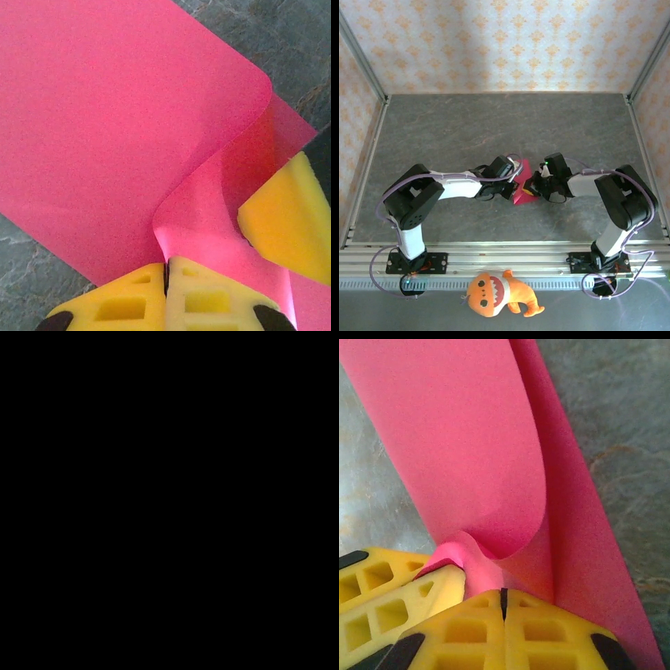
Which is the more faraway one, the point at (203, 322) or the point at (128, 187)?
point at (128, 187)
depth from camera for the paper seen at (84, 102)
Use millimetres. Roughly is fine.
97
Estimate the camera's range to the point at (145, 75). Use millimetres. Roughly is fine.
103
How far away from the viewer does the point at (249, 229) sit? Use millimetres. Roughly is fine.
93
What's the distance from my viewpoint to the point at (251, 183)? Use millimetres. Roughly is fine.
104
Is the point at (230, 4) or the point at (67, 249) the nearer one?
point at (67, 249)
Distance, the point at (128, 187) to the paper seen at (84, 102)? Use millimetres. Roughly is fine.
32
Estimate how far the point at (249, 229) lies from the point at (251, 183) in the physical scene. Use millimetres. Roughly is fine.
19
